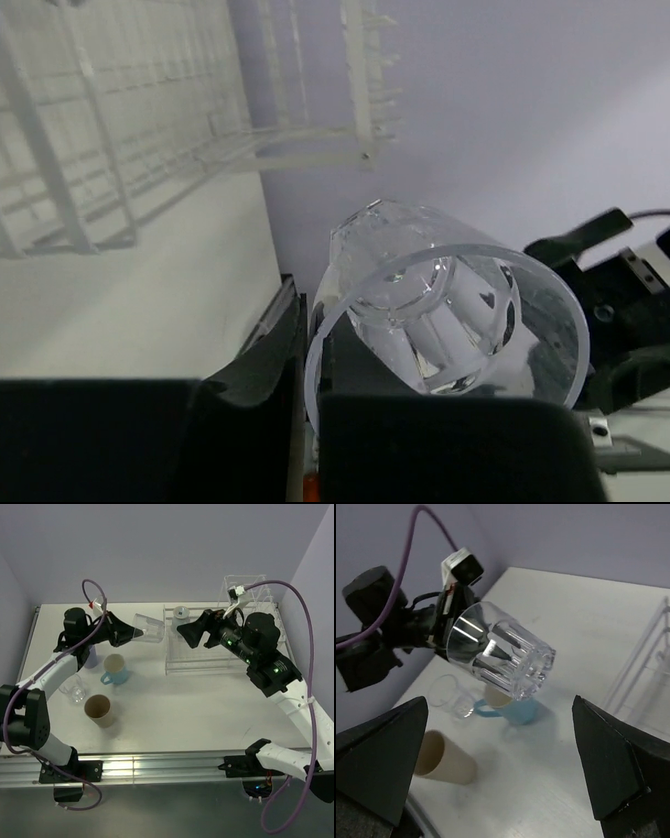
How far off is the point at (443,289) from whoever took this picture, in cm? 18.4 centimeters
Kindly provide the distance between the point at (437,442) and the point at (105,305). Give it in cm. 43.5 centimeters
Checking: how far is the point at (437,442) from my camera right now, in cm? 3.1 centimeters
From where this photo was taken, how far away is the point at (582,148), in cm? 70.8 centimeters
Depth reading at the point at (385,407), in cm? 3.3 centimeters
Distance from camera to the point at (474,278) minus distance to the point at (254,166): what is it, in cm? -28.9 centimeters
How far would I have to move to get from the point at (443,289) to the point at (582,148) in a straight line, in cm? 66.4 centimeters
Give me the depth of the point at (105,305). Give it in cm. 40.2 centimeters
